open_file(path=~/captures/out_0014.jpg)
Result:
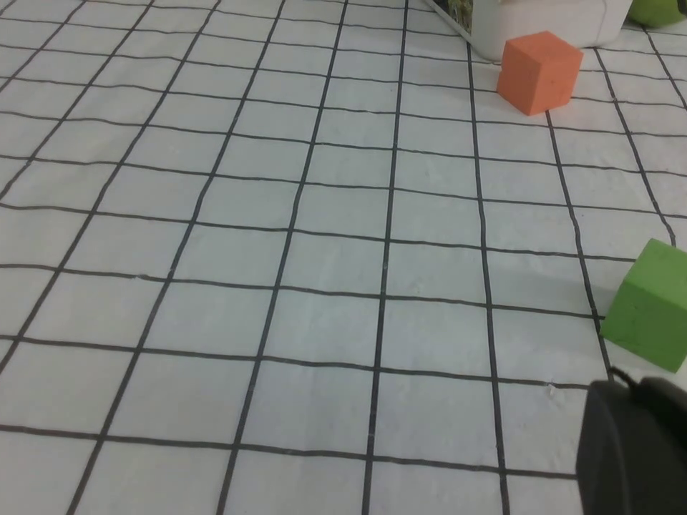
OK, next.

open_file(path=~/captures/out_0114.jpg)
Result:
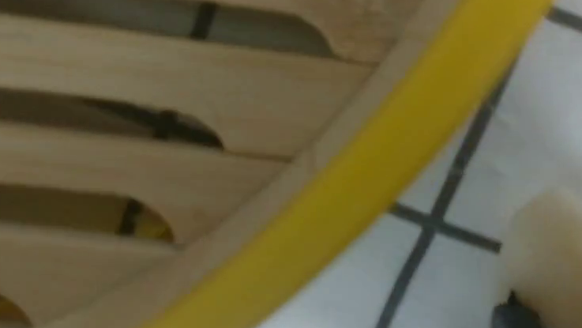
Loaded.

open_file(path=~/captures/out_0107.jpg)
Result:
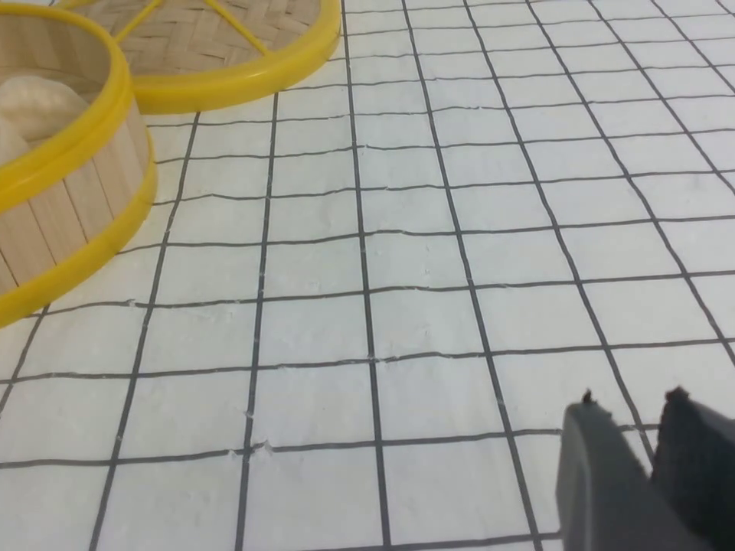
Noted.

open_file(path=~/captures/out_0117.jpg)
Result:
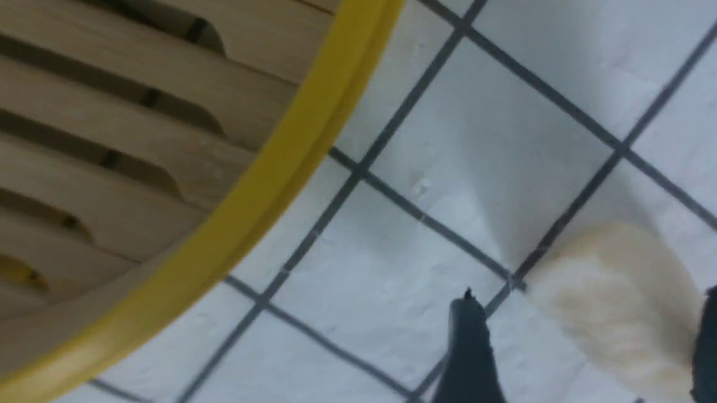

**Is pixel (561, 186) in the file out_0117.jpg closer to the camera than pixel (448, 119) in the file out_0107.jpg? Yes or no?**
yes

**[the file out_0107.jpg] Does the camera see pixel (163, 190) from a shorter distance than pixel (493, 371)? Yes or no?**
no

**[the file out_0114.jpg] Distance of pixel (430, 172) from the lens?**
125 mm

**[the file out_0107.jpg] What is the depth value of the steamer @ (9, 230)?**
290 mm

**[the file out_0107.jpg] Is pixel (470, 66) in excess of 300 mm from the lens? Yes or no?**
yes

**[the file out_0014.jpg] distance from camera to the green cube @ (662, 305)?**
255 mm

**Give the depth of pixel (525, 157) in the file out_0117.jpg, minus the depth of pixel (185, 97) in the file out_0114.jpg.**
47 mm

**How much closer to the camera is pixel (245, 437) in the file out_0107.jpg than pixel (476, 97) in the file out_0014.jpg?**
178 mm

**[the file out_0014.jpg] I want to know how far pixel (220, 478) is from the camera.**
225 mm

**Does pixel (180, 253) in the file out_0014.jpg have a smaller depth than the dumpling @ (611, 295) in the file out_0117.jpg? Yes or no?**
no

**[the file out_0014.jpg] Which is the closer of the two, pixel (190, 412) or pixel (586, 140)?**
pixel (190, 412)

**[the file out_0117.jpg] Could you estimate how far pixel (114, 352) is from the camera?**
82 mm

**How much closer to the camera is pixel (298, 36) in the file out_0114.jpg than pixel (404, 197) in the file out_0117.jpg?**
39 mm

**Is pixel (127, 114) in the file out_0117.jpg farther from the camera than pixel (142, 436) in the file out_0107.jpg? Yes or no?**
no

